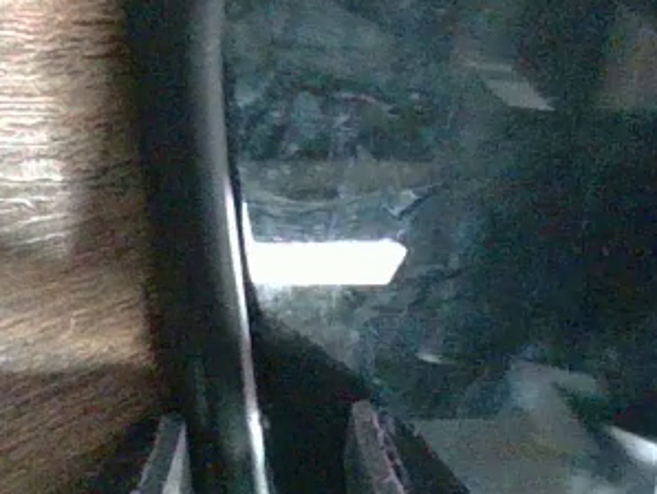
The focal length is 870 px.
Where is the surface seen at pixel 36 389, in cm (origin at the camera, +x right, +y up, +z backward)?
(-2.7, -1.3, -8.0)

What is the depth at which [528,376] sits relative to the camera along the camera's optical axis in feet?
0.412

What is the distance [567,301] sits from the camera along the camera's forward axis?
12.4 centimetres

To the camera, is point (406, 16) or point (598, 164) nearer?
point (406, 16)

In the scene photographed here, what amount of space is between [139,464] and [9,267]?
2.1 cm

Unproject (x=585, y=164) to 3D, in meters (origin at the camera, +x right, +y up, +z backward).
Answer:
(0.033, 0.011, -0.113)

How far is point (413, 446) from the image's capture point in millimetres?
84

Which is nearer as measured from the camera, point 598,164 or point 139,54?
point 139,54

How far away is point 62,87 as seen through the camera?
71 mm

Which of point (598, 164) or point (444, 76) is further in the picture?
point (598, 164)

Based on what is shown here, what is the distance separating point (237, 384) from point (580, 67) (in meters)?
0.056

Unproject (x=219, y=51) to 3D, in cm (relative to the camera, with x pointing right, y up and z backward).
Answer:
(-0.9, 1.6, -6.9)

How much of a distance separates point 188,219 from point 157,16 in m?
0.018

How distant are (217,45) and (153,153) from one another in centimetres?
1.3

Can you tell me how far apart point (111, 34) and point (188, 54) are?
0.010 meters

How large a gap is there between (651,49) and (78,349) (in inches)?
3.05

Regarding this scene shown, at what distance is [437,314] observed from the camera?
10.6cm

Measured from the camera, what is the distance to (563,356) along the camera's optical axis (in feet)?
0.425

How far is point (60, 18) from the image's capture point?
0.068 m

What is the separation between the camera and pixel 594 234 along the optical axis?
121 millimetres

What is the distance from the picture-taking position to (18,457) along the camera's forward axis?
8.1cm
